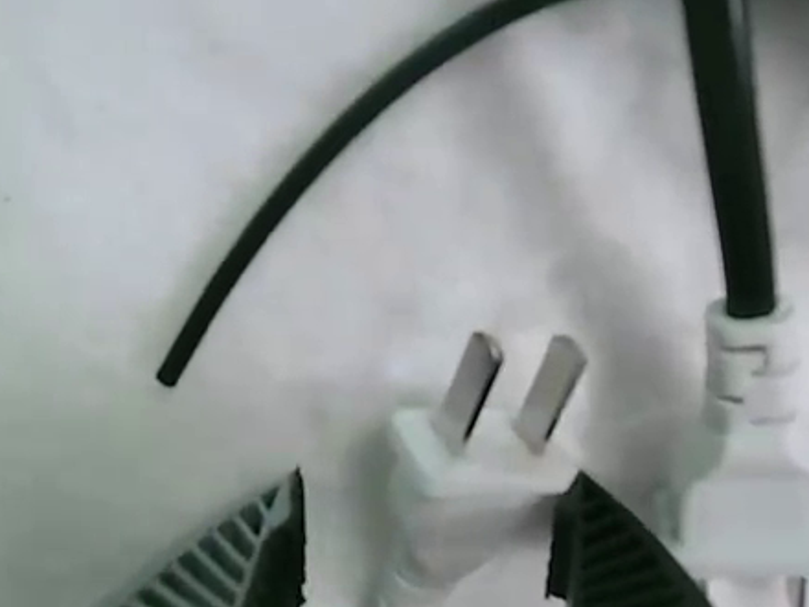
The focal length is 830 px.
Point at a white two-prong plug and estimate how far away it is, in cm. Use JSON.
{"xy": [478, 468], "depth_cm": 11.5}
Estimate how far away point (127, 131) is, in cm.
11.1
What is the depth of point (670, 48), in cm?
10.0
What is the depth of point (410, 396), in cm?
12.0
